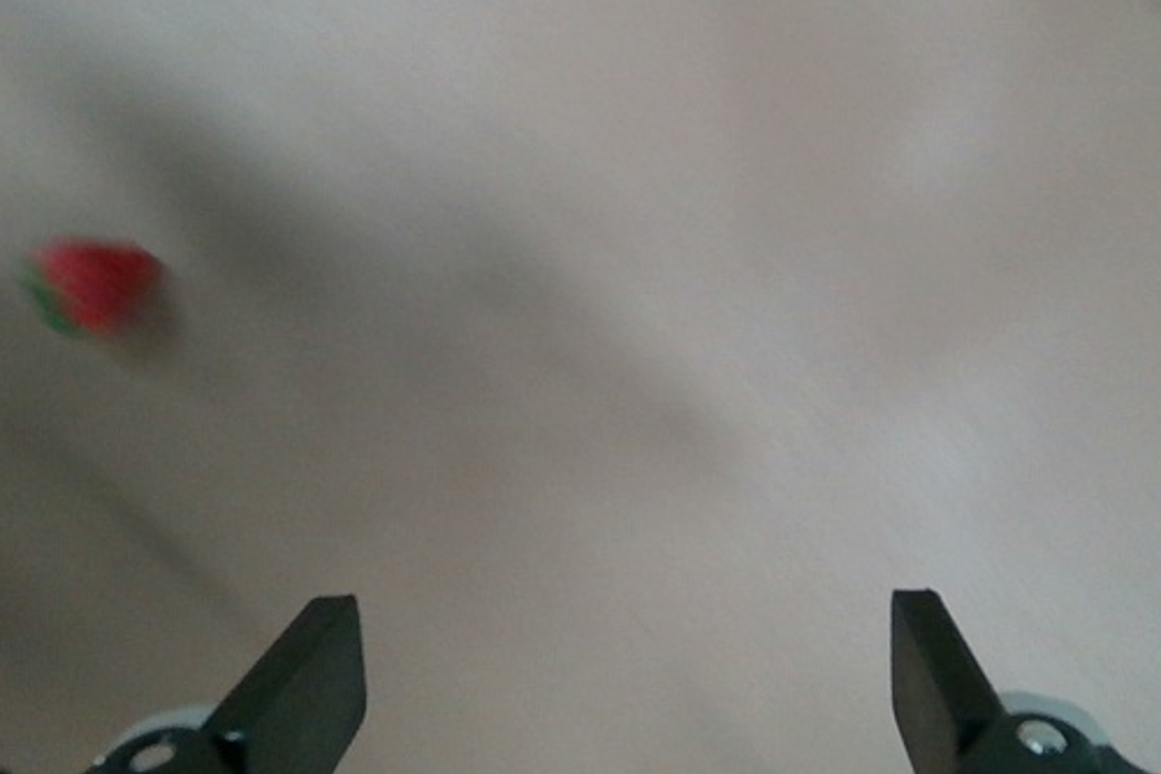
Operator: Determine whether the small red strawberry is wider than 2.7 centimetres. Answer yes or no.
Robot: Yes
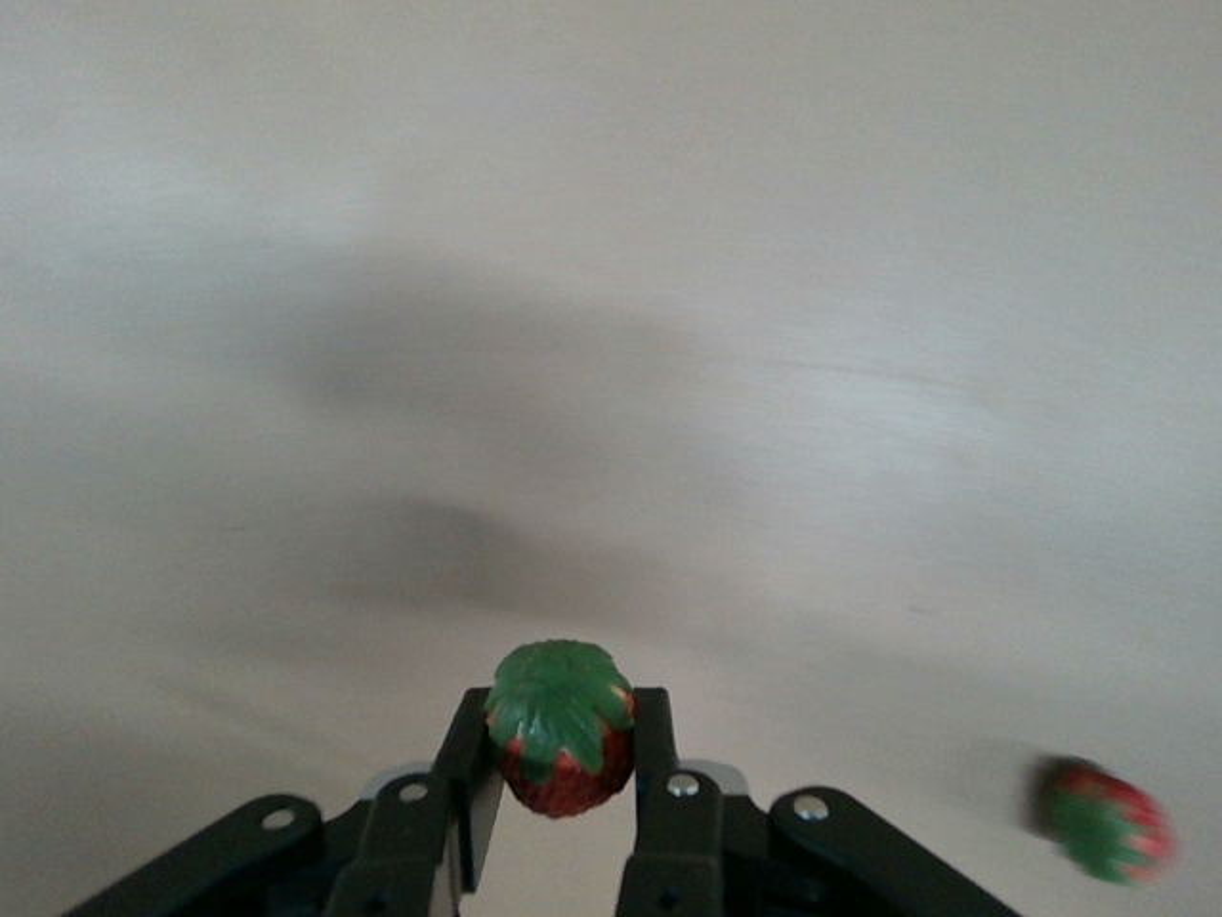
Operator: Determine whether the strawberry @ (558, 707) is wider than 6 centimetres. Answer yes or no.
Robot: No
